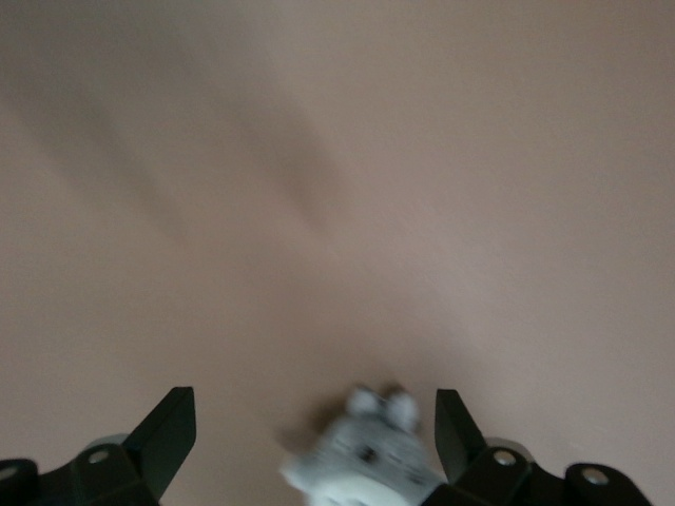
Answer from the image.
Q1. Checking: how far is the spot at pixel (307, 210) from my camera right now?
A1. Roughly 27.1 cm.

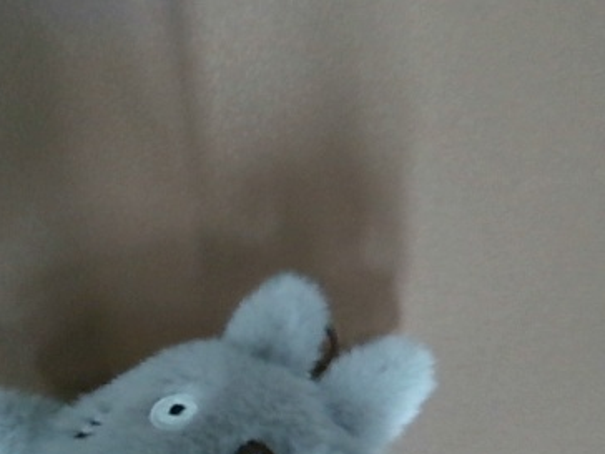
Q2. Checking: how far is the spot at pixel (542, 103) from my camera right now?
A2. Roughly 15.0 cm.

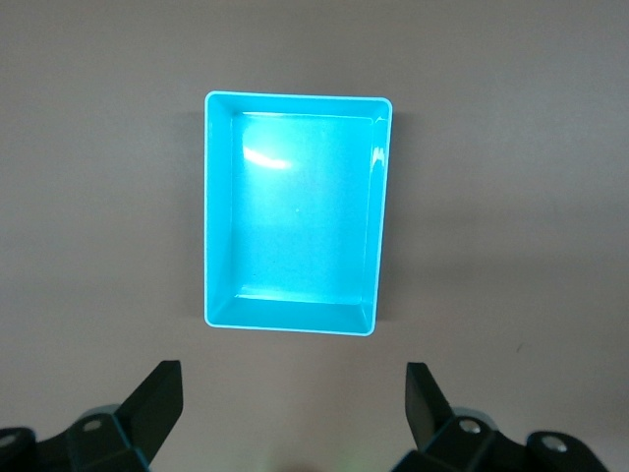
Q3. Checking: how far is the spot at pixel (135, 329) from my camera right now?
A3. Roughly 65.4 cm.

